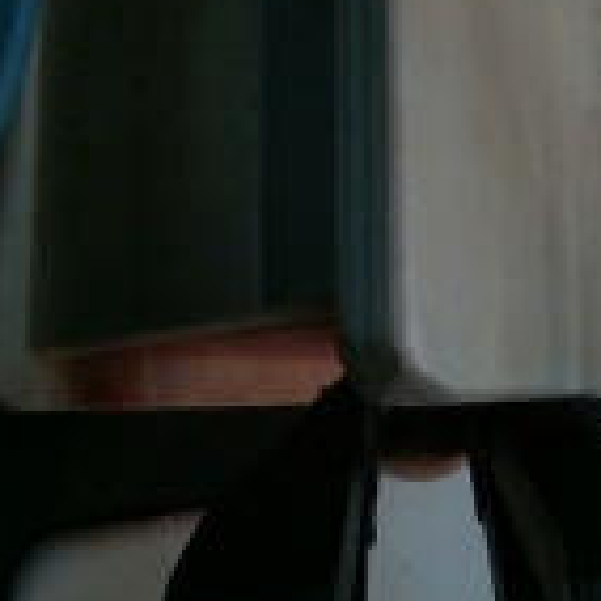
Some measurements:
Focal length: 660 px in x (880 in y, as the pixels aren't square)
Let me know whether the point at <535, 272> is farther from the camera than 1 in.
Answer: Yes.
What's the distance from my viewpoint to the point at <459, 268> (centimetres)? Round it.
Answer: Approximately 6 cm.
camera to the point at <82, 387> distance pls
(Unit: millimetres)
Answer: Approximately 133 mm.
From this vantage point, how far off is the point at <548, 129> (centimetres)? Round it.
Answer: Approximately 8 cm.
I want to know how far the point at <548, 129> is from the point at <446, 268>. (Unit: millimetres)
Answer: Approximately 27 mm.
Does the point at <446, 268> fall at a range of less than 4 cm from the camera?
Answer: No.
